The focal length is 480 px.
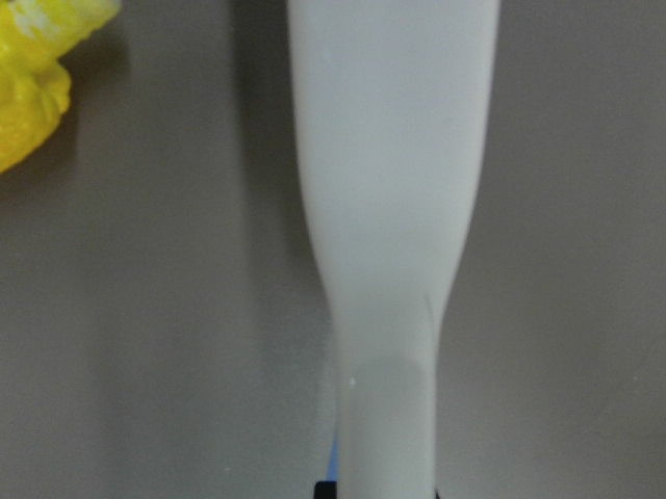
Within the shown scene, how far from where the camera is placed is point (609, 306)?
207mm

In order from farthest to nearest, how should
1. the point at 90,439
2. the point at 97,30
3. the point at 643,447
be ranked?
the point at 643,447 > the point at 90,439 > the point at 97,30

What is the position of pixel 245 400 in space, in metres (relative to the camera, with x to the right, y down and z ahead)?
(-0.040, 0.069, 0.216)

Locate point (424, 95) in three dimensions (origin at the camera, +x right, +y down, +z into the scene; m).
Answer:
(0.025, -0.042, 0.132)

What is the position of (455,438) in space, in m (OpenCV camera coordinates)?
(0.059, 0.092, 0.233)

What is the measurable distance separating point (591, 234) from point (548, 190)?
0.028 meters

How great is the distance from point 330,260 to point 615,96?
11.9 centimetres

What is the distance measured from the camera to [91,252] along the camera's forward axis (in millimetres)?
183

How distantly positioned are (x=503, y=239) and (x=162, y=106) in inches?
5.32

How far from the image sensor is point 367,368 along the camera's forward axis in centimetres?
14.2

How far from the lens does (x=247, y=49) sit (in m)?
0.155

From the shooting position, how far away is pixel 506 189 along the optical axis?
182 millimetres

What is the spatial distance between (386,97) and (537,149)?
7.6 centimetres

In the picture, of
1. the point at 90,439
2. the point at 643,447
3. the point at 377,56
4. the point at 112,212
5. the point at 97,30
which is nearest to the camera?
the point at 377,56

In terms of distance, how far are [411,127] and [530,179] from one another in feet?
0.233

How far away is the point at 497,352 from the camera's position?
0.213 m

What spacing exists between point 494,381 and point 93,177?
0.187 metres

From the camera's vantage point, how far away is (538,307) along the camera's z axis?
20.5 cm

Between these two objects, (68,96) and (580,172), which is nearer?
(68,96)

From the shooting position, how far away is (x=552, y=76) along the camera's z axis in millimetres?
165

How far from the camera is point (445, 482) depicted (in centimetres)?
24.5

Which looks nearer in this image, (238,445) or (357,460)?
(357,460)

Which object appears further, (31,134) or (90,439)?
(90,439)
